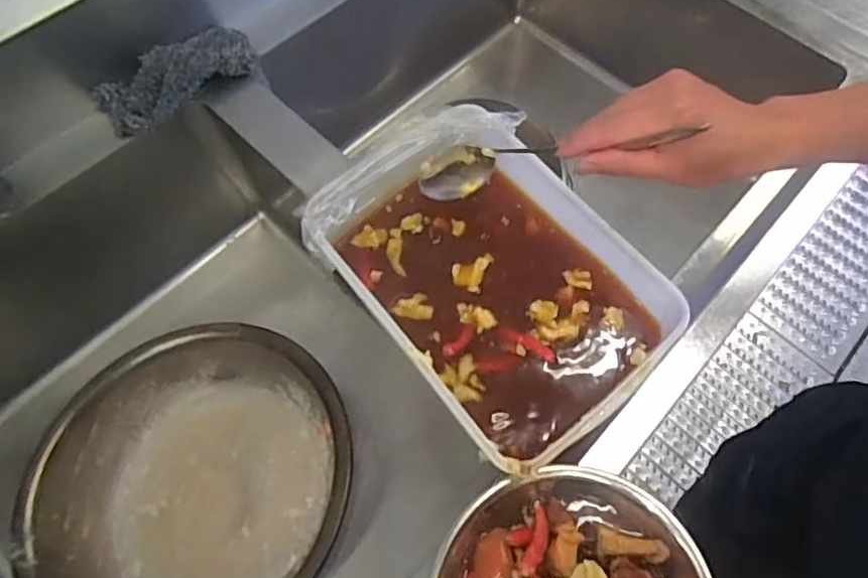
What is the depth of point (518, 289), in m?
0.475
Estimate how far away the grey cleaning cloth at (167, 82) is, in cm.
67.6
